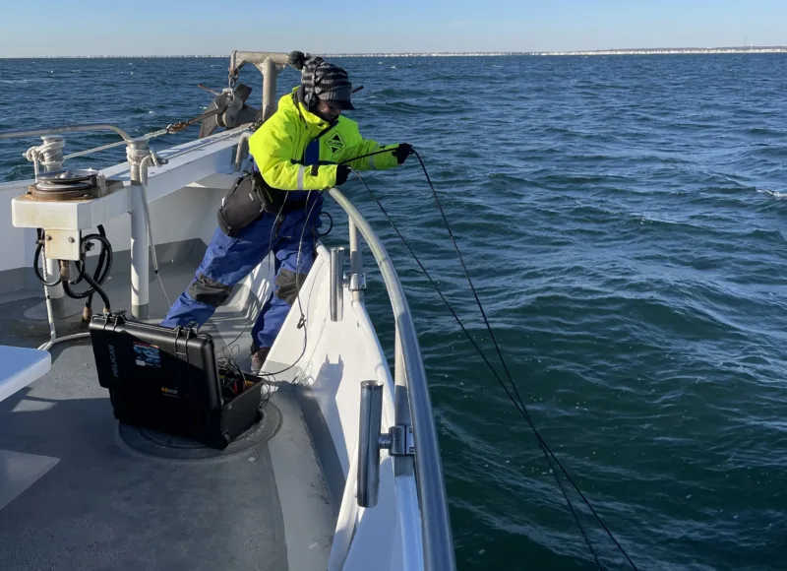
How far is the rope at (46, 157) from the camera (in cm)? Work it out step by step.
Edge pixels: (44, 136), (44, 173)
Physical size ~ 19.4 cm
Apparent size = 173 - 136 = 37 px
Focal length ~ 800 px
Depth = focal length * physical size / apparent size = 800 * 19.4 / 37 = 419.5 cm
